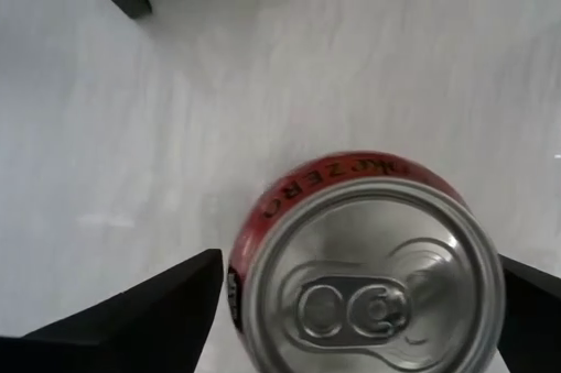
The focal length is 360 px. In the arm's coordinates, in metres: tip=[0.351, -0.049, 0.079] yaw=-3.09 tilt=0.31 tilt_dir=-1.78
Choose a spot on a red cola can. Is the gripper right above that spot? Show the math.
Red cola can: pixel (368, 274)
Where the gripper would land: (343, 263)
Error right in the picture ≈ 0.000 m
Error up in the picture ≈ 0.004 m
Picture right, in the arm's axes = (cos(yaw), sin(yaw)) = (cos(-3.09), sin(-3.09)) = (-0.999, -0.052)
Picture up, in the arm's axes = (-sin(yaw), cos(yaw)) = (0.052, -0.999)
Move = error right · picture right + error up · picture up = 0.000 · (-0.999, -0.052) + 0.004 · (0.052, -0.999) = (0.000, -0.004) m
New position = tip + move = (0.351, -0.049) + (0.000, -0.004) = (0.351, -0.053) m
Length of the move = √(0.000² + (-0.004)²) = 0.004 m
Lined up (within 0.02 m)? 0.004 < 0.02, so yes
